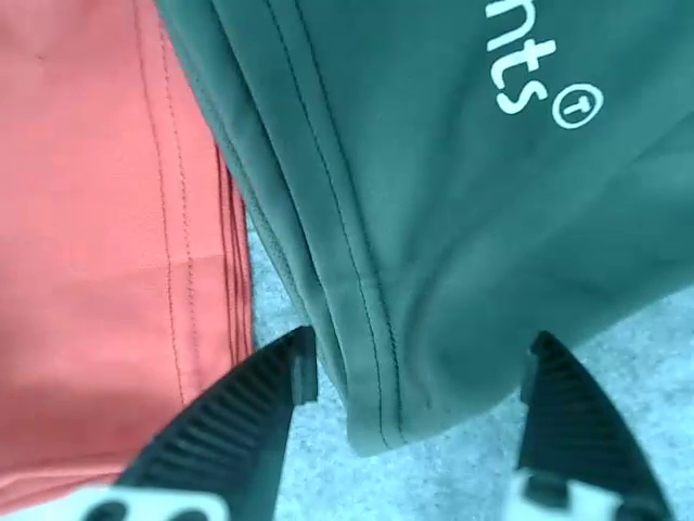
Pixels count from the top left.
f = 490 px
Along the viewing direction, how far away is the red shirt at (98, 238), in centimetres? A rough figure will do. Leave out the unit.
15

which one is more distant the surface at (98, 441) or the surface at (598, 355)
surface at (598, 355)

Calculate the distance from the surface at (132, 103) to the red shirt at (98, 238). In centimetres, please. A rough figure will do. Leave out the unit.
4

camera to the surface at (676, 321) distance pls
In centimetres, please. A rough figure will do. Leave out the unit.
18

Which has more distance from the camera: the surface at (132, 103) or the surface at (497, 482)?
surface at (497, 482)

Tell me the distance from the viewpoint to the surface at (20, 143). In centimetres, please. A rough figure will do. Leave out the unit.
14

